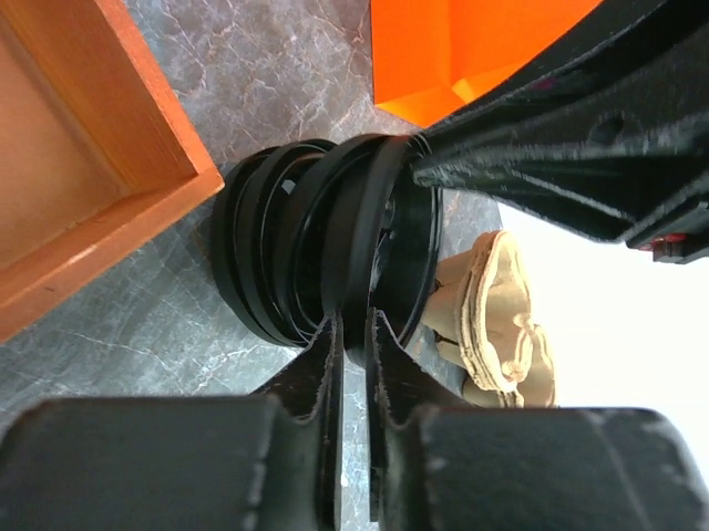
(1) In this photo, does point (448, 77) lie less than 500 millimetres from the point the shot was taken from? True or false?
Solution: true
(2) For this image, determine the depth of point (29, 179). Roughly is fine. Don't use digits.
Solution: one hundred thirty millimetres
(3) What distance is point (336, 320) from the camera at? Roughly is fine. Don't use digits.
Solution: one hundred thirty-one millimetres
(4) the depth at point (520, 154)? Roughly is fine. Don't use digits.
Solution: one hundred thirty-one millimetres
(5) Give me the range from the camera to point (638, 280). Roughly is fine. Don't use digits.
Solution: four hundred ninety-six millimetres
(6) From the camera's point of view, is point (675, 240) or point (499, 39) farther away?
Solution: point (499, 39)
